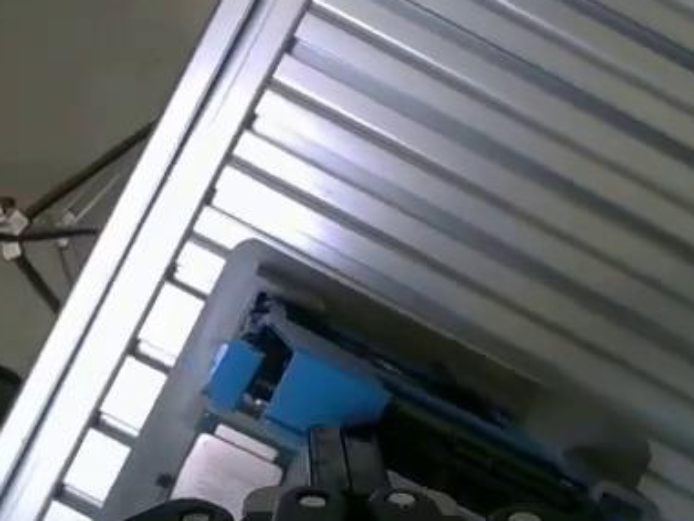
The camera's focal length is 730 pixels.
Q: How much distance separates the camera from pixel column 212, row 70 (centimetres)? No need to be exact.
A: 33 centimeters
Q: Can you tell how far pixel column 411, row 408 is from the camera (centimetres)? No need to be exact.
A: 20 centimeters
Q: How far away does pixel column 446, row 176 sit from the point where this was shot (centimetres)? No need to be exact.
A: 34 centimeters
Q: Is pixel column 210, row 318 in excess of 16 centimeters from the lens? (Y/N)
A: Y
Q: For this image, determine the depth of pixel column 380, row 344. In centimetres, please. No need to be exact.
A: 33 centimeters
Q: What's the camera's distance to pixel column 532, row 178 (centimetres)? No need to be exact.
A: 34 centimeters
